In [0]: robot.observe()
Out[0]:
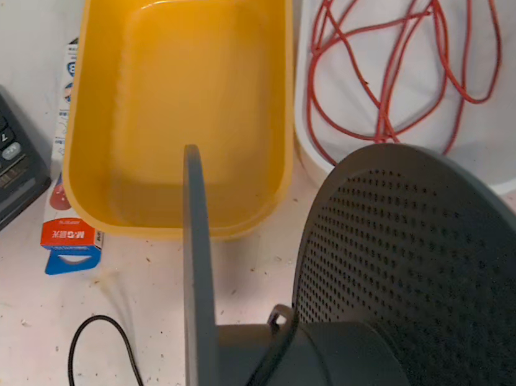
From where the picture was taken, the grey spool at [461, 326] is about 10.3 cm away.
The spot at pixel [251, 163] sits 35.5 cm from the camera.
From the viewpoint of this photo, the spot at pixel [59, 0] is 41.4 cm away.
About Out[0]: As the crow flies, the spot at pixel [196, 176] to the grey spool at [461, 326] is 7.1 cm.
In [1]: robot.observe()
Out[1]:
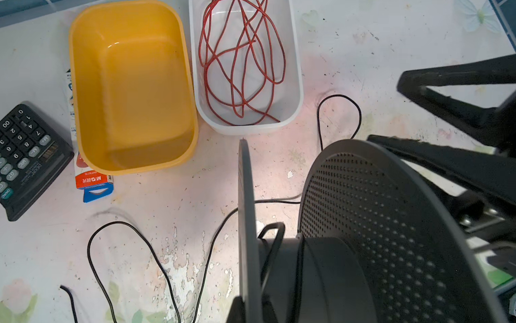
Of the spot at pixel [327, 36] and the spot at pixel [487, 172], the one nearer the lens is the spot at pixel [487, 172].
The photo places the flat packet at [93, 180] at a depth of 34.5 cm.
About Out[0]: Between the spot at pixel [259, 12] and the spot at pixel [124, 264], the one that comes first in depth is the spot at pixel [124, 264].
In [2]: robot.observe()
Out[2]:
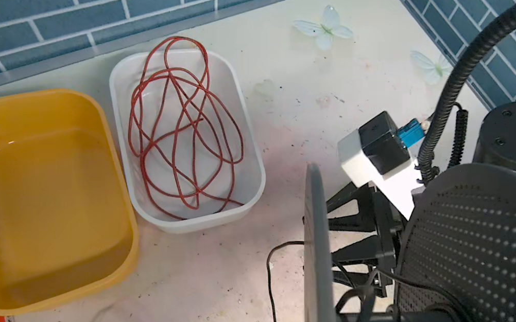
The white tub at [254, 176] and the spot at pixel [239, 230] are 7.5 cm apart.
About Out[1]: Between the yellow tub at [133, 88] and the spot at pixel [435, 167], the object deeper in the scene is the yellow tub at [133, 88].
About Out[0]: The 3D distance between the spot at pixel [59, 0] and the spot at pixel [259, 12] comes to 20.6 cm.
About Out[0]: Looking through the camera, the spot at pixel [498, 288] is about 9.3 cm away.
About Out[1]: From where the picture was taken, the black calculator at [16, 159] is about 33.1 cm away.
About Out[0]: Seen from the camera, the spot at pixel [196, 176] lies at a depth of 10.7 cm.
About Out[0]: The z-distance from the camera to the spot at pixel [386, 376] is 12.4 cm.
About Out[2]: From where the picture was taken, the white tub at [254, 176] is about 50.3 cm away.
